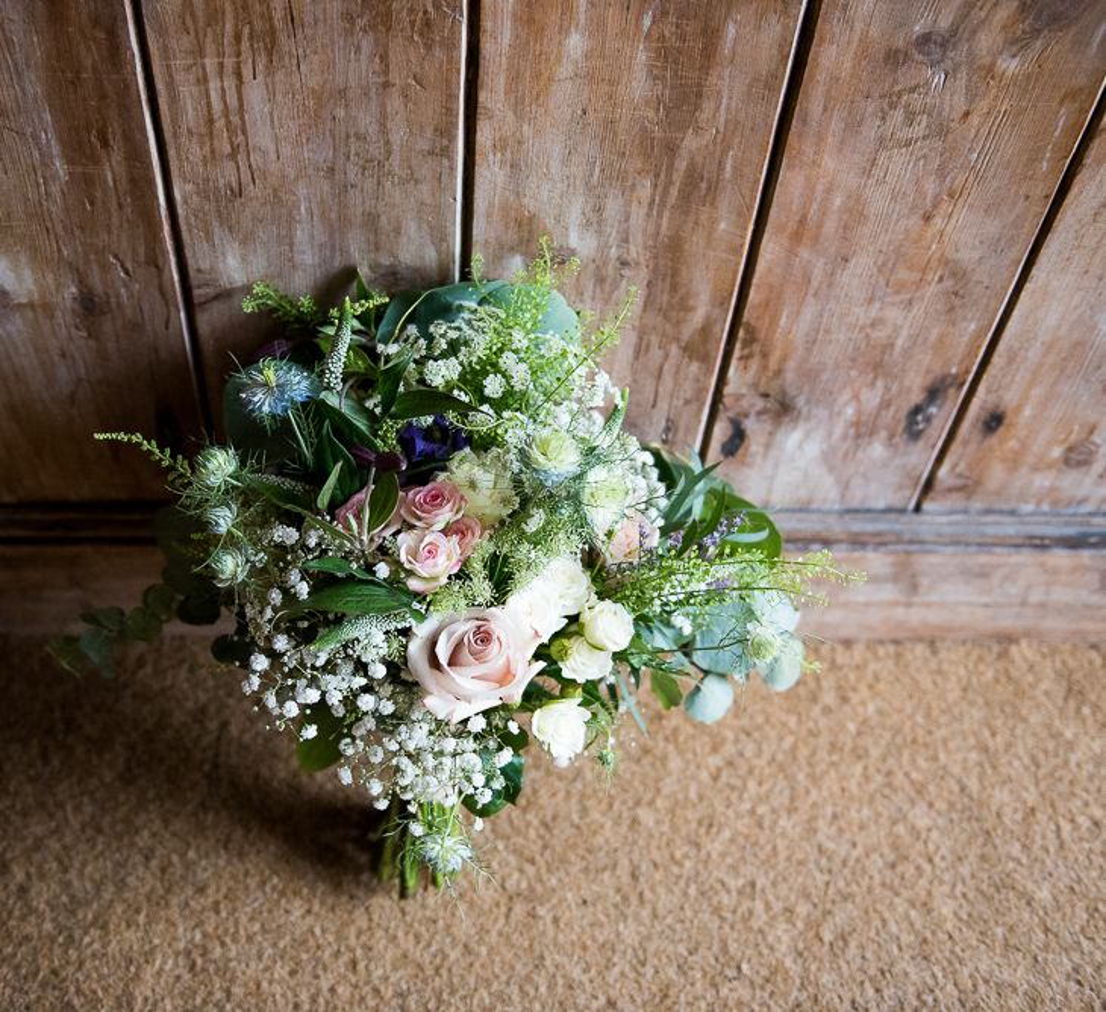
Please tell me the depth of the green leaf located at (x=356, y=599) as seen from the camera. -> 76.5 centimeters.
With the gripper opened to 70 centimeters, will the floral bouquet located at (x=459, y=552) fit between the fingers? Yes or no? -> Yes.
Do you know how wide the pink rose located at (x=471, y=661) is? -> 6.3 centimeters.
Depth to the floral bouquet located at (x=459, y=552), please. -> 77.1 centimeters.
